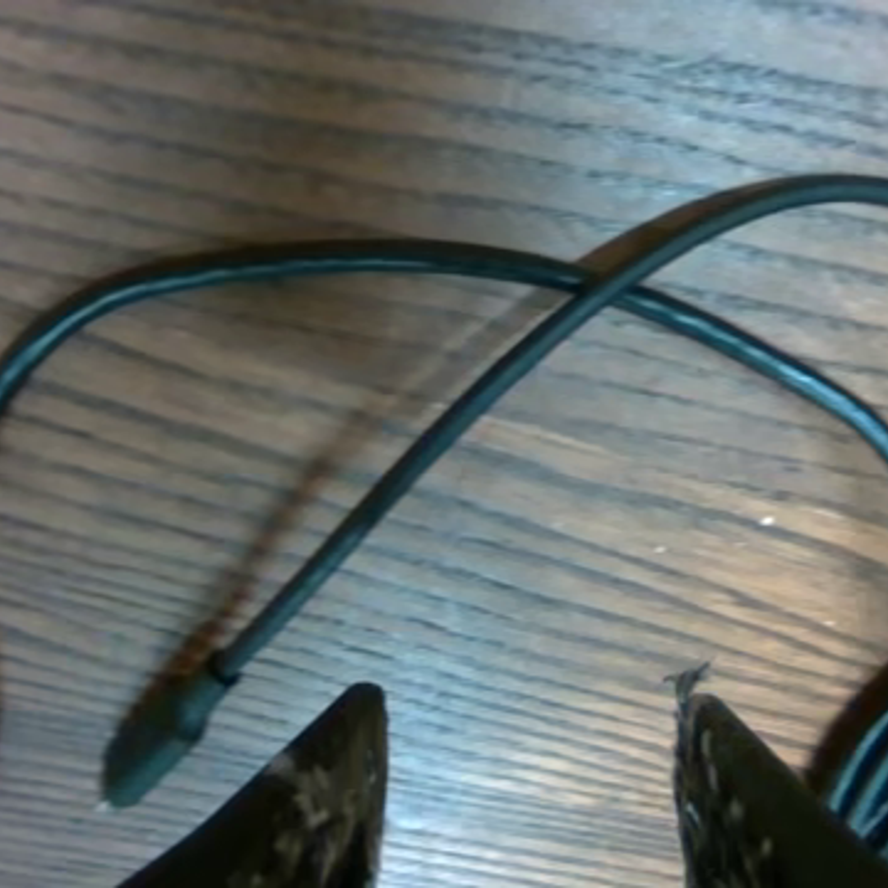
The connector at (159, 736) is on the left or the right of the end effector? Left, I think.
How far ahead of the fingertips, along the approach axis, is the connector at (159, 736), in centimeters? Roughly 2.3 centimeters.
